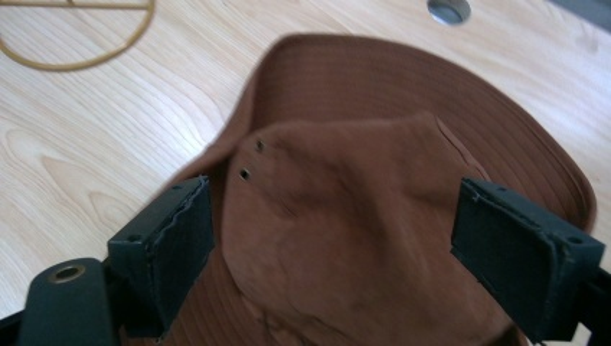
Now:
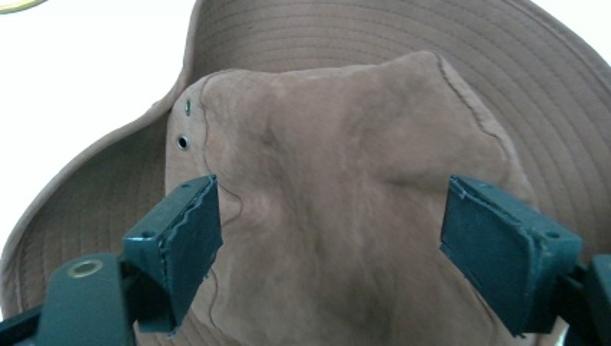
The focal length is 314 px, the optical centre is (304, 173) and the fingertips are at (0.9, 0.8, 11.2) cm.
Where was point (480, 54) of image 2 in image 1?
[455, 115]
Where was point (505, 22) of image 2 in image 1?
[468, 93]
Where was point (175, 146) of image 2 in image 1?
[236, 177]
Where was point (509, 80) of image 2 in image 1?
[476, 133]
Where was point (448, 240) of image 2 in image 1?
[460, 243]
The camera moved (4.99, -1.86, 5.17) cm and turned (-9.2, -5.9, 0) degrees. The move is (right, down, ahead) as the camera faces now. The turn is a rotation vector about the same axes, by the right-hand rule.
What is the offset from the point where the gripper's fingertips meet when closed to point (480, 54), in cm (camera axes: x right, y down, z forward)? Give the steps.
In image 1: (455, 115)
Lens distortion: small
Corrected for the turn = (455, 115) rotated by (9.2, 5.9, 0) degrees = (505, 55)
Shift in x = 505 - 480 = 25 px
Pixels from centre = 505 - 304 = 201 px
Depth = (focal length * move right - pixels from centre * move ahead) / shift = (314 * 4.99 - 201 * 5.17) / 25 = (1566.86 - 1039.17) / 25 = 527.69 / 25 = 21.1 cm
Right of the camera ≈ 11.9 cm
Down from the camera ≈ -8.2 cm
From the fingertips = (right, down, depth) - fingertips = (11.9, -8.2, 21.1) - (0.9, 0.8, 11.2) = (11.0, -9.0, 9.9) cm
Between the fingers? no
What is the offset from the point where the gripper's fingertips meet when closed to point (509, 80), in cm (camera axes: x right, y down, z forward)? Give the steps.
In image 1: (476, 133)
Lens distortion: small
Corrected for the turn = (476, 133) rotated by (9.2, 5.9, 0) degrees = (528, 76)
Shift in x = 528 - 509 = 19 px
Pixels from centre = 528 - 304 = 224 px
Depth = (focal length * move right - pixels from centre * move ahead) / shift = (314 * 4.99 - 224 * 5.17) / 19 = (1566.86 - 1158.08) / 19 = 408.78 / 19 = 21.5 cm
Right of the camera ≈ 14.2 cm
Down from the camera ≈ -6.5 cm
From the fingertips = (right, down, depth) - fingertips = (14.2, -6.5, 21.5) - (0.9, 0.8, 11.2) = (13.3, -7.3, 10.3) cm
Between the fingers? no
